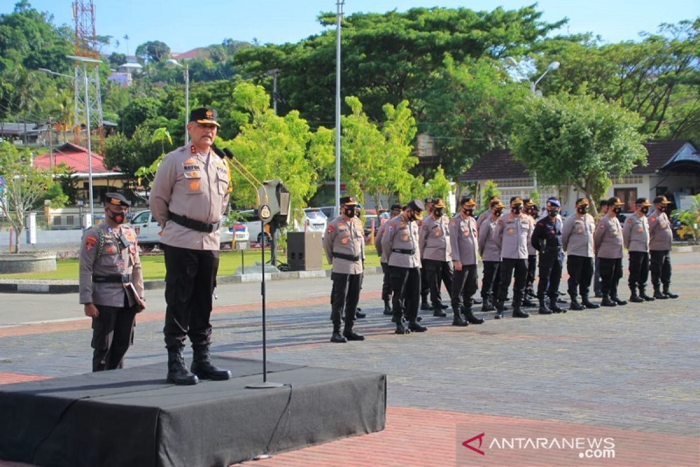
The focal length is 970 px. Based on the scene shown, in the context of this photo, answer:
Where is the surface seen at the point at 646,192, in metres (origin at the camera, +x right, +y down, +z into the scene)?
(15.29, -2.12, 50.09)

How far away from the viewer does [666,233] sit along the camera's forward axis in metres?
19.3

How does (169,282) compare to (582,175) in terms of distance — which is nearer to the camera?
(169,282)

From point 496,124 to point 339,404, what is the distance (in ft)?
161

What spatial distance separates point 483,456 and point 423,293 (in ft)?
36.6

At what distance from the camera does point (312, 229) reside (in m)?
42.3

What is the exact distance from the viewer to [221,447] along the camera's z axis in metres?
6.30

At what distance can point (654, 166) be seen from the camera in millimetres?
49312

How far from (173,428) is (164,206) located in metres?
1.87

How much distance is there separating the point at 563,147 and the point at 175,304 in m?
34.0

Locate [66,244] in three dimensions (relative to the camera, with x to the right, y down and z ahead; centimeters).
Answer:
(-1351, 51, 4634)

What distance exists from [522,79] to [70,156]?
3557 centimetres

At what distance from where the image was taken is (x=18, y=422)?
6.66 m

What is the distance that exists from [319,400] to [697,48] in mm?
51879

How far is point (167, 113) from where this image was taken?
7812 cm

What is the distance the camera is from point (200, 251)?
279 inches

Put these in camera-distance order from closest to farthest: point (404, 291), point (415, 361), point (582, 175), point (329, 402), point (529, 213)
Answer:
point (329, 402) → point (415, 361) → point (404, 291) → point (529, 213) → point (582, 175)

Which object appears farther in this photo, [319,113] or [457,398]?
[319,113]

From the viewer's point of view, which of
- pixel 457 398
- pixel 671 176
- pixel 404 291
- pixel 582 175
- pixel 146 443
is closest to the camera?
pixel 146 443

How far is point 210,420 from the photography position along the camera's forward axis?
20.4ft

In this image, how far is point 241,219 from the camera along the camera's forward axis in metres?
39.2

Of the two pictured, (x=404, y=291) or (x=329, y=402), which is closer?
(x=329, y=402)

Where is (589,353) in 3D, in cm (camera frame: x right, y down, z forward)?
(290, 145, 1178)
